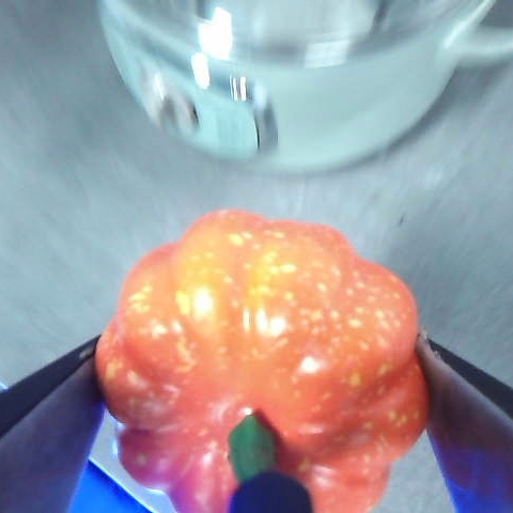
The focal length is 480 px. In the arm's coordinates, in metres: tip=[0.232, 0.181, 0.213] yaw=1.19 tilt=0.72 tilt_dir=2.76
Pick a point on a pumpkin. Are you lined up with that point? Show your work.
Pumpkin: at (260, 364)
Spot straight below the gripper: (262, 348)
Gap right in the picture ≈ -0.001 m
Gap up in the picture ≈ -0.009 m
Picture right, in the arm's axes = (cos(yaw), sin(yaw)) = (cos(1.19), sin(1.19)) = (0.372, 0.928)
Picture up, in the arm's axes = (-sin(yaw), cos(yaw)) = (-0.928, 0.372)
Move = gap right × picture right + gap up × picture up = -0.001 × (0.372, 0.928) + (-0.009) × (-0.928, 0.372) = (0.008, -0.004) m
Goal = tip + move = (0.232, 0.181) + (0.008, -0.004) = (0.240, 0.177) m
Distance to move = √(0.008² + (-0.004)²) = 0.009 m
Lined up (within 0.02 m)? 0.009 < 0.02, so yes
